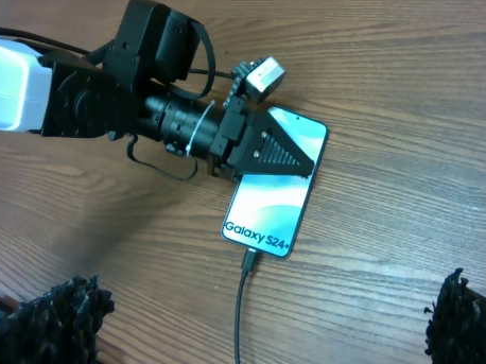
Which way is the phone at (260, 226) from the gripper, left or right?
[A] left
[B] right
[A]
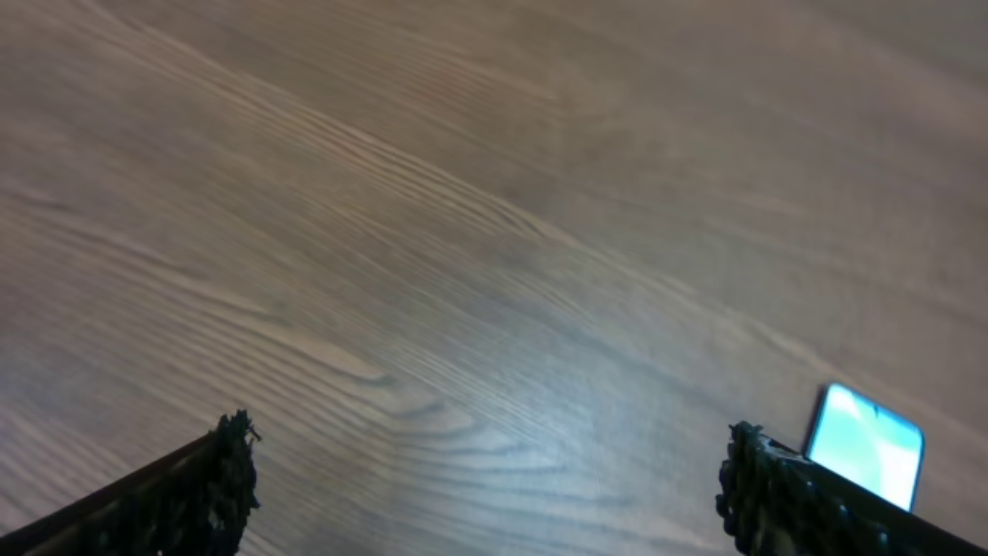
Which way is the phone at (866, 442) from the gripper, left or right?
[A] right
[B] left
[A]
